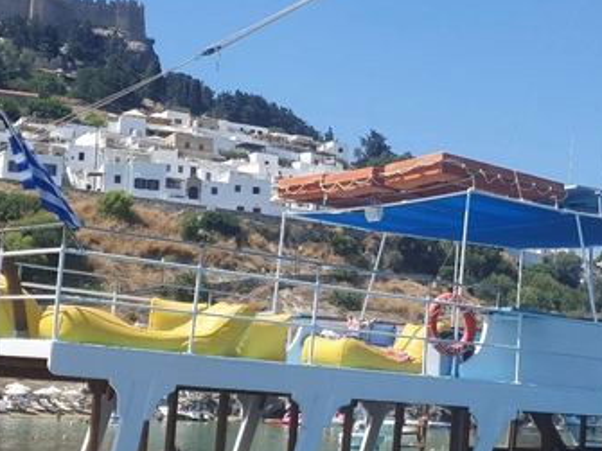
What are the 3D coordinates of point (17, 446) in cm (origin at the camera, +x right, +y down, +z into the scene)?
(-899, 701, 3692)

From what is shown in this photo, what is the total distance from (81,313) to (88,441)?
150 cm

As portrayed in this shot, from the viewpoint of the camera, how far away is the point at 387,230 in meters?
15.2

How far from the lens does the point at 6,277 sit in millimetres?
10486

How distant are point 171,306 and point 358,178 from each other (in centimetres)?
352

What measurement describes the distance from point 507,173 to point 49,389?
49.3m

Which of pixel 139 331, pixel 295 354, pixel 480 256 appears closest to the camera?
pixel 139 331

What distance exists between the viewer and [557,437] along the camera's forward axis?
13.0 meters

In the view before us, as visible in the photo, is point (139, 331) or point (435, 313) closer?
point (139, 331)

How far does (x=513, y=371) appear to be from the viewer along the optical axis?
40.4 ft

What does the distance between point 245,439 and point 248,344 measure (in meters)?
3.23

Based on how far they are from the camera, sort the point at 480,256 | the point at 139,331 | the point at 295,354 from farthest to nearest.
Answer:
the point at 480,256, the point at 295,354, the point at 139,331

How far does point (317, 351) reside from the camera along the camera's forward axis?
11219mm

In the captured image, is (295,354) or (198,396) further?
(198,396)

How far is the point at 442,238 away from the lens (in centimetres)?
1555

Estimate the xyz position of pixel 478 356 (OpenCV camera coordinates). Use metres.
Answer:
(1.92, 1.41, 12.39)

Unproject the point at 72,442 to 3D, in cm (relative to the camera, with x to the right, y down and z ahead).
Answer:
(-786, 751, 4013)

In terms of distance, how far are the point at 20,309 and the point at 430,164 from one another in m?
4.53

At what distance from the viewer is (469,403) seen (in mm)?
11401

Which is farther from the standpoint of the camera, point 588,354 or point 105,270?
point 105,270

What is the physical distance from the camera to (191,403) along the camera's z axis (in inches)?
2431

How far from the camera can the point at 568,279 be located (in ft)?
207

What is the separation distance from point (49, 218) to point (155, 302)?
59.2 metres
